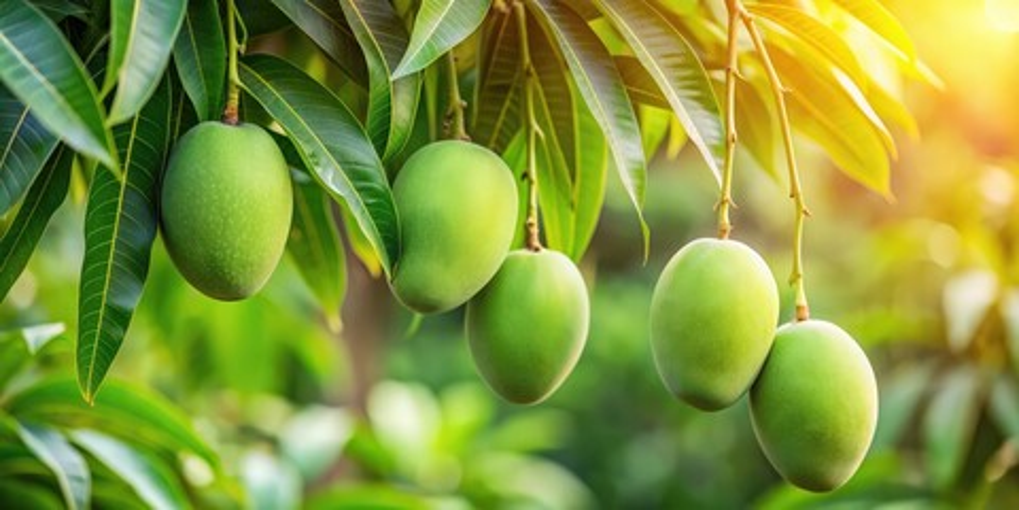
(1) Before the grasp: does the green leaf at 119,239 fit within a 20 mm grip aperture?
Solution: No.
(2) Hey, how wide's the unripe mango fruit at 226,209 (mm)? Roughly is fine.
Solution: Approximately 75 mm.
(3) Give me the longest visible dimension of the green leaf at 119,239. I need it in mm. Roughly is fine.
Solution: Roughly 192 mm.
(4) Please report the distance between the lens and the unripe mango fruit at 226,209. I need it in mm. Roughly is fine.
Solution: The camera is 1175 mm from the unripe mango fruit at 226,209.
